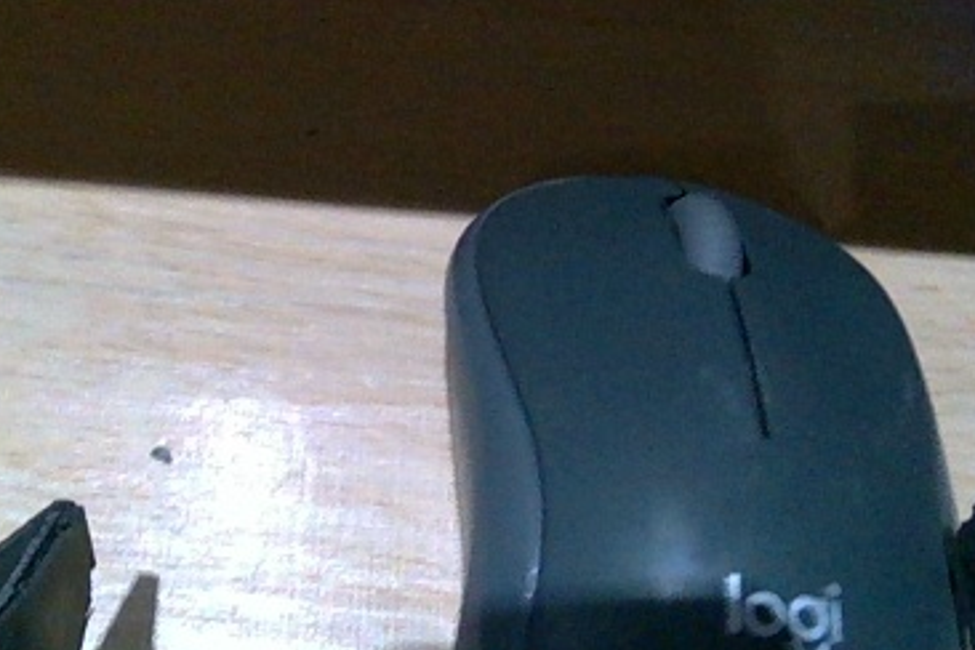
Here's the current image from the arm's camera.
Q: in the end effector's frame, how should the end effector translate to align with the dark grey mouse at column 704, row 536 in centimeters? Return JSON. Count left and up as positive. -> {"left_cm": -1.9, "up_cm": 0.0}
